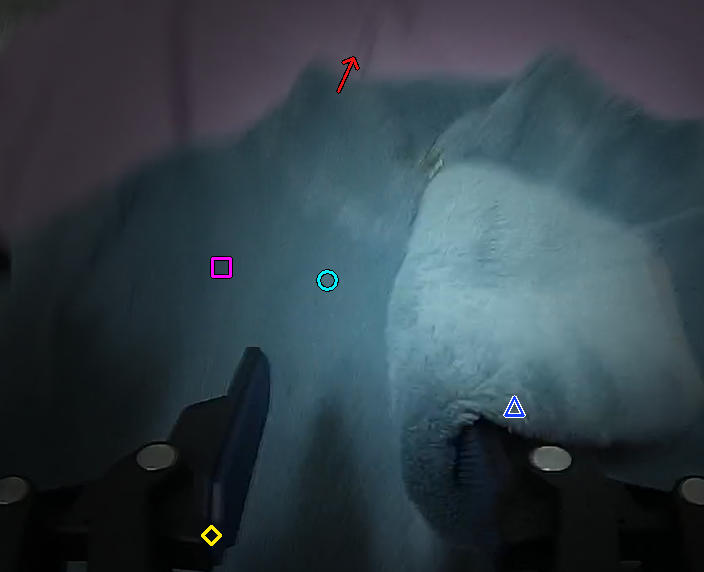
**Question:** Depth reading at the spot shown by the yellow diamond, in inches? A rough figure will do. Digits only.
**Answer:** 3

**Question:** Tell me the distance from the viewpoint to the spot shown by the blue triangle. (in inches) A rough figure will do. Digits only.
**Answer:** 4

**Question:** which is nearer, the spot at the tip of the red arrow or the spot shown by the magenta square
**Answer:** spot shown by the magenta square

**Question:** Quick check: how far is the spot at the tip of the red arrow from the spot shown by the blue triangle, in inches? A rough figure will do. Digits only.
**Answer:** 9

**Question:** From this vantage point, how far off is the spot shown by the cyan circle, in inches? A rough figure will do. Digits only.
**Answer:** 7

